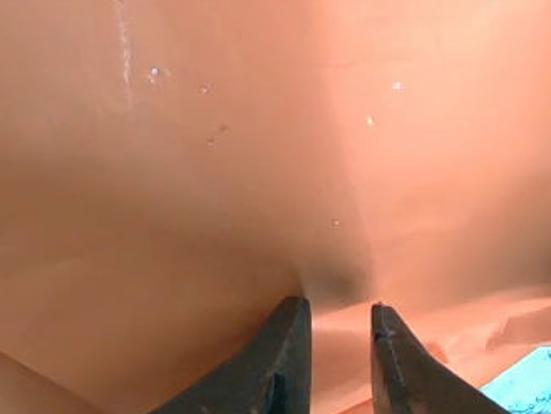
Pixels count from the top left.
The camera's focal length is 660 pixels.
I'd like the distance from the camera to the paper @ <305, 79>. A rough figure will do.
12 centimetres.
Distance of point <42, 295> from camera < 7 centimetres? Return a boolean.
False
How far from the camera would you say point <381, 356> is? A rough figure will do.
11 centimetres.
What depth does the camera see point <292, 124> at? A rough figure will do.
12 centimetres.
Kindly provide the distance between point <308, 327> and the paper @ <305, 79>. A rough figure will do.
5 centimetres.
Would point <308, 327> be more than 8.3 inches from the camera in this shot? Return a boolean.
False
